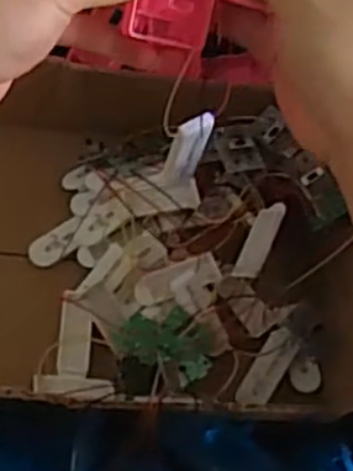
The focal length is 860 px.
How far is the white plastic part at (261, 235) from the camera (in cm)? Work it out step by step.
Edges: (276, 202), (243, 278)
Physical size: about 5.5 cm
Size in pixels = sqrt((276 - 243)^2 + (278 - 202)^2) = 83 px
Depth = focal length * physical size / size in pixels = 860 * 5.5 / 83 = 57.0 cm
